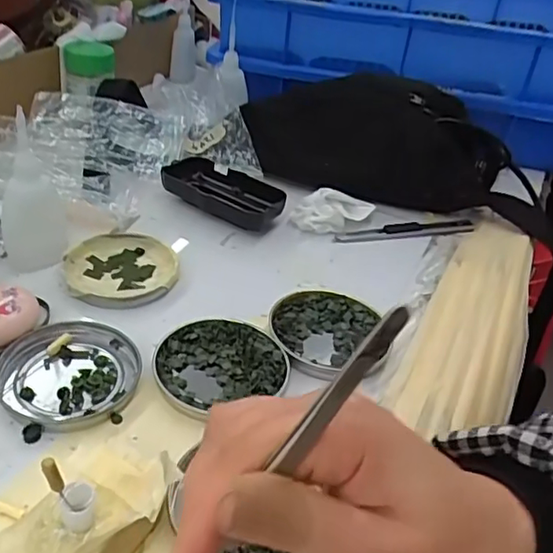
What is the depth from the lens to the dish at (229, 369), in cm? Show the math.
Edges: (153, 369), (290, 369)
Actual span across the view ≈ 8.2 cm
Span in the image = 290 − 153 = 137 px
Focal length ≈ 590 px
Depth = focal length × actual span / span in the image = 590 × 8.2 / 137 = 35.3 cm
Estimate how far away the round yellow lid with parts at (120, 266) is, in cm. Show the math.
Edges: (62, 273), (179, 267)
Actual span across the view ≈ 8.3 cm
Span in the image = √((179 − 62)² + (273 − 267)²) = 117 px
Depth = focal length × actual span / span in the image = 590 × 8.3 / 117 = 41.9 cm
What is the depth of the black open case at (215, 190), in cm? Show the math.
Edges: (162, 167), (276, 217)
Actual span across the view ≈ 10.8 cm
Span in the image = √((276 − 162)² + (217 − 167)²) = 124 px
Depth = focal length × actual span / span in the image = 590 × 10.8 / 124 = 51.4 cm
